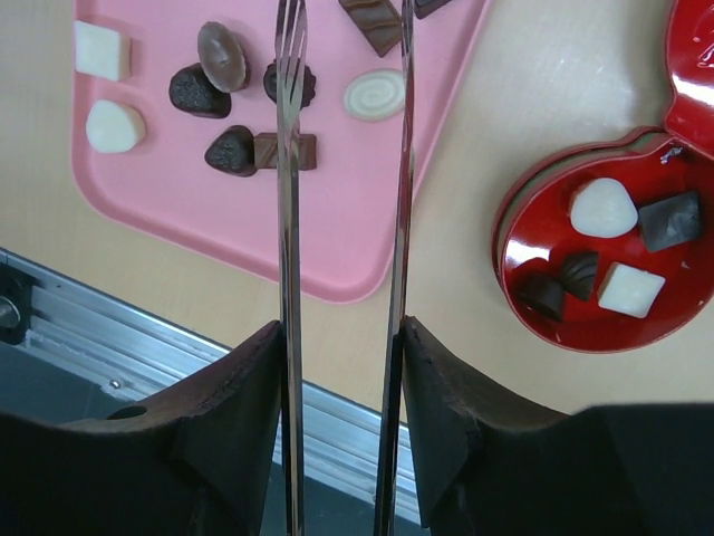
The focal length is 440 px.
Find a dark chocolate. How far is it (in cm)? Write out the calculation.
Location: (671, 222)
Opposite edges: (665, 200), (679, 244)
Size in the image = √((679 − 665)² + (244 − 200)²) = 46 px
Physical size ≈ 2.5 cm
Distance from the camera = focal length × physical size ÷ size in the image = 440 × 2.5 ÷ 46 = 23.9 cm
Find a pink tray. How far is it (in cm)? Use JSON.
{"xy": [160, 189], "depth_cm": 29.2}
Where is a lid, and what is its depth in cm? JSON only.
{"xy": [690, 36], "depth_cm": 19.3}
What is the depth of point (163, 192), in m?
0.292
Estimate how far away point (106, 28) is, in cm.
24.3
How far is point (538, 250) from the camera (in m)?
0.259
